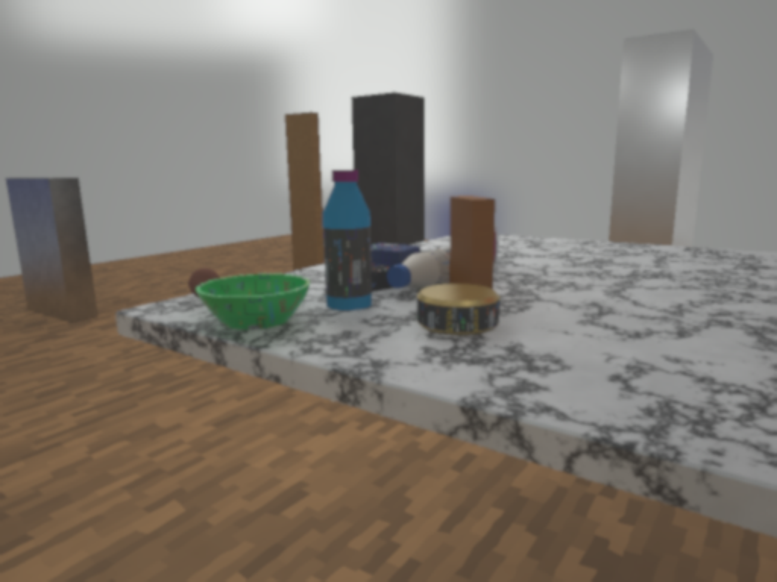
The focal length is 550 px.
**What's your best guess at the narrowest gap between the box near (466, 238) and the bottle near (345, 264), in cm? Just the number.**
11

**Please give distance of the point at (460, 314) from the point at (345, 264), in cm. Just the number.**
16

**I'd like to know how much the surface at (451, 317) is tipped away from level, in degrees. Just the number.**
90

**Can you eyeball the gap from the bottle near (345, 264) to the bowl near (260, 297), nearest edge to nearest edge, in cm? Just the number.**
3

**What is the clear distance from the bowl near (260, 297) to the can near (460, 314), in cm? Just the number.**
12

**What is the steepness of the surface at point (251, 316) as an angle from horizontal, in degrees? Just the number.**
55

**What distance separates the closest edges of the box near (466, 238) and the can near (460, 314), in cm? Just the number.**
5

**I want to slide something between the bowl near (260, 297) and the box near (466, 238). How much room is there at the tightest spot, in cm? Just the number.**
19

